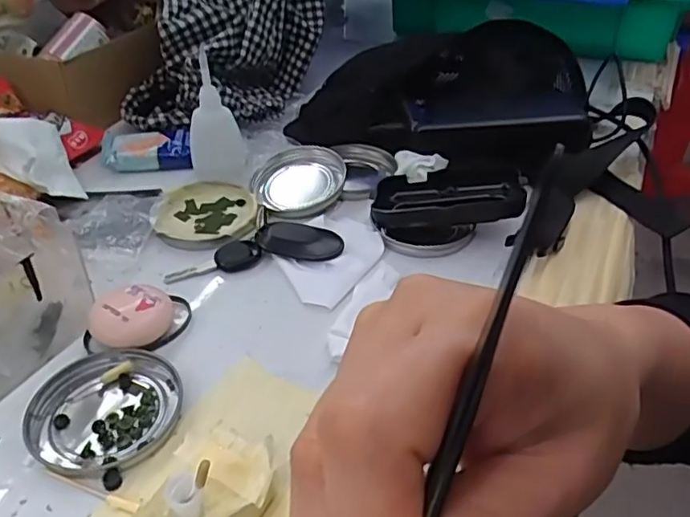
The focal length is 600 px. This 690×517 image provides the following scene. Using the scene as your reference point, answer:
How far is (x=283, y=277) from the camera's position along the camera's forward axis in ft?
1.36

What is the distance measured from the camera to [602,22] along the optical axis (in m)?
0.68

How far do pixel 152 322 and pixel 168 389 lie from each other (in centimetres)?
4.5

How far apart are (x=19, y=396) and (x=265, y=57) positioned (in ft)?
1.29

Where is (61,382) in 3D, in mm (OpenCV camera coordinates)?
(-161, 70, 343)

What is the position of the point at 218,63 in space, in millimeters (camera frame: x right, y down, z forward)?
(-118, -182, 564)

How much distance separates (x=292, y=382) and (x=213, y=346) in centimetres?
5.7

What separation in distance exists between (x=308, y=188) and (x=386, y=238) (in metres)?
0.10

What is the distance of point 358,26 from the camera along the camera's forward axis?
1.01 metres

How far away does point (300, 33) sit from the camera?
0.62 metres

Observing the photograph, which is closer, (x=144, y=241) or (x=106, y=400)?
(x=106, y=400)

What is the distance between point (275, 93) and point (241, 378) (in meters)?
0.39

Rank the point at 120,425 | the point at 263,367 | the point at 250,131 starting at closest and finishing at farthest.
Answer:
1. the point at 120,425
2. the point at 263,367
3. the point at 250,131

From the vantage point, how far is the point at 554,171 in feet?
1.60

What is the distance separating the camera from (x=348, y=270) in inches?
16.42

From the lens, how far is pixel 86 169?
531 millimetres

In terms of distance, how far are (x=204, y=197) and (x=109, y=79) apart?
0.19 meters

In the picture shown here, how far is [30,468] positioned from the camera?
0.30 m

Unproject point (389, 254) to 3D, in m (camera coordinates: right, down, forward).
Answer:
(0.033, -0.003, 0.441)

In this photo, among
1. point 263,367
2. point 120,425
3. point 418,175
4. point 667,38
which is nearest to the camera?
point 120,425

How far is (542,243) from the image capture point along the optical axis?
0.43 metres

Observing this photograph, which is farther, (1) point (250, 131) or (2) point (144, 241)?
(1) point (250, 131)

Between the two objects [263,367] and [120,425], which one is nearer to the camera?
[120,425]
